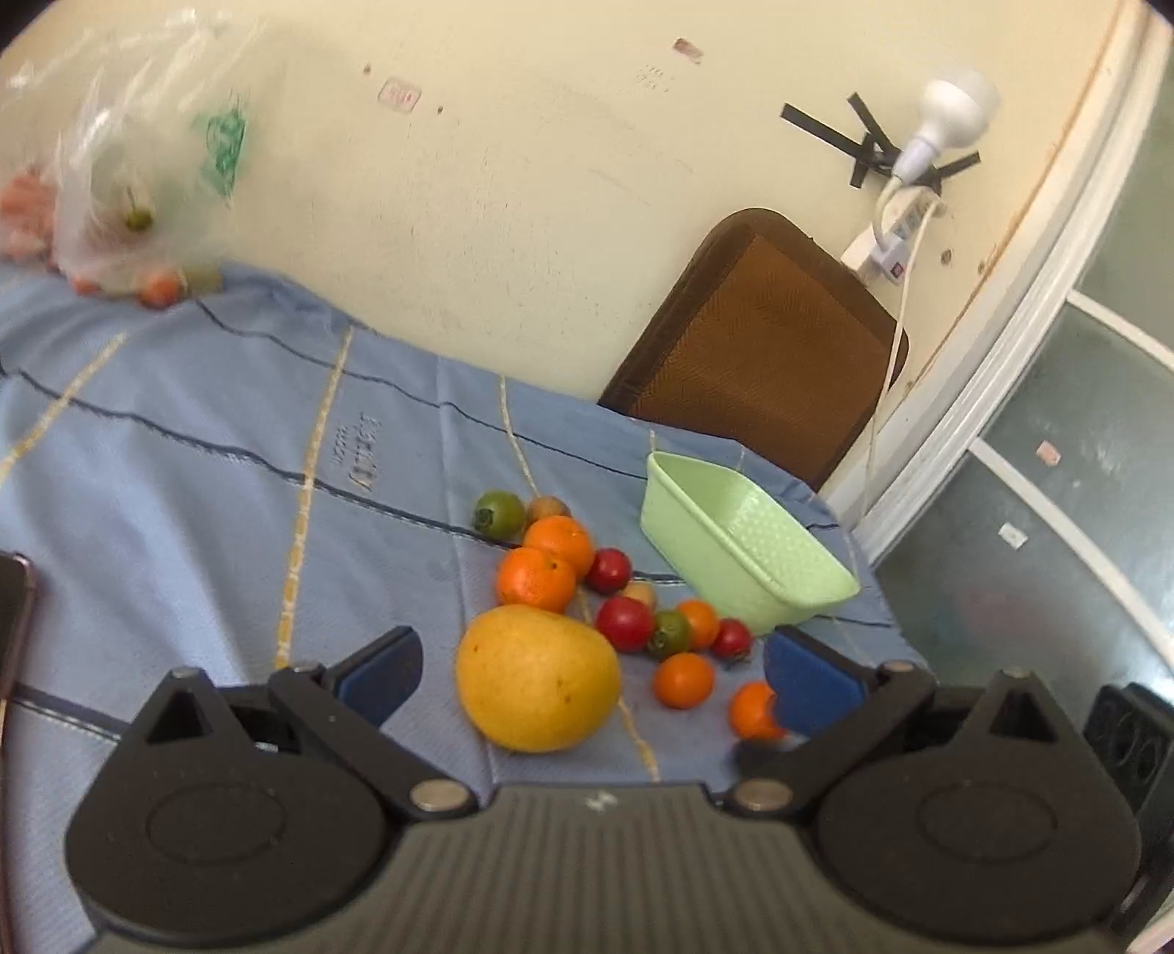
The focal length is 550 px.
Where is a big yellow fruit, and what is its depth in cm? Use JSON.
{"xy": [536, 674], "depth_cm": 17.3}
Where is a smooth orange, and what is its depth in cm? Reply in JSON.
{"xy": [682, 684], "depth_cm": 26.4}
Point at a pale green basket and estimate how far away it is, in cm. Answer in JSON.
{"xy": [735, 548], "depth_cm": 34.7}
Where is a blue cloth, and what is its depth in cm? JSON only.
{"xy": [152, 508], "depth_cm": 17.2}
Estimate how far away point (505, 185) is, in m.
0.42
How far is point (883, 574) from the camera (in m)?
0.72
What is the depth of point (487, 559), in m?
0.29
